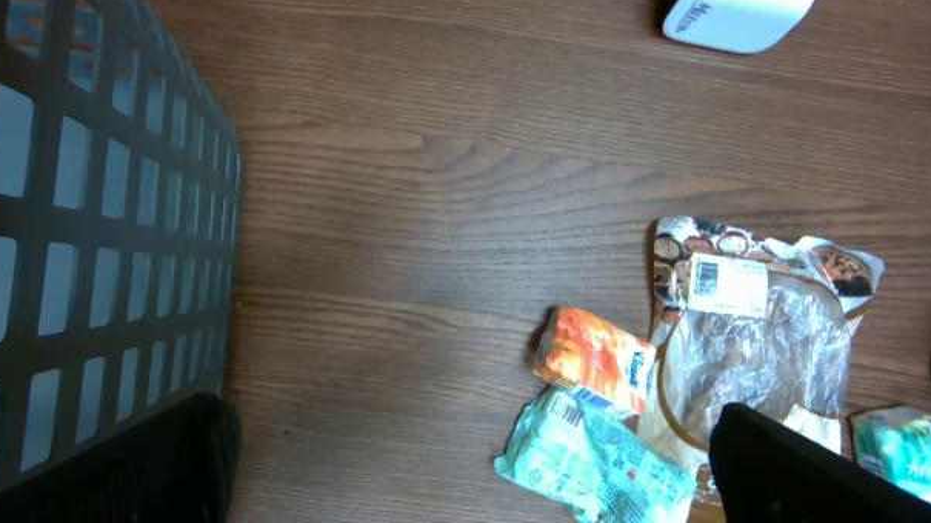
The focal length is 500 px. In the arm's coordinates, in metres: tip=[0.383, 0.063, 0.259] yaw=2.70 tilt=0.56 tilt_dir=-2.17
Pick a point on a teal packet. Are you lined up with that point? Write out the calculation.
Teal packet: at (577, 459)
Where the gripper would land: (433, 329)
Error right in the image ≈ 0.097 m
Error up in the image ≈ -0.084 m
Image right, in the arm's axes = (cos(yaw), sin(yaw)) = (cos(2.70), sin(2.70)) = (-0.904, 0.427)
Image up, in the arm's axes = (-sin(yaw), cos(yaw)) = (-0.427, -0.904)
Move = error right * image right + error up * image up = 0.097 * (-0.904, 0.427) + (-0.084) * (-0.427, -0.904) = (-0.052, 0.117) m
Goal = tip + move = (0.383, 0.063) + (-0.052, 0.117) = (0.331, 0.180) m
Length of the move = sqrt((-0.052)^2 + 0.117^2) = 0.128 m
Lined up (within 0.02 m)? 0.128 >= 0.02, so no
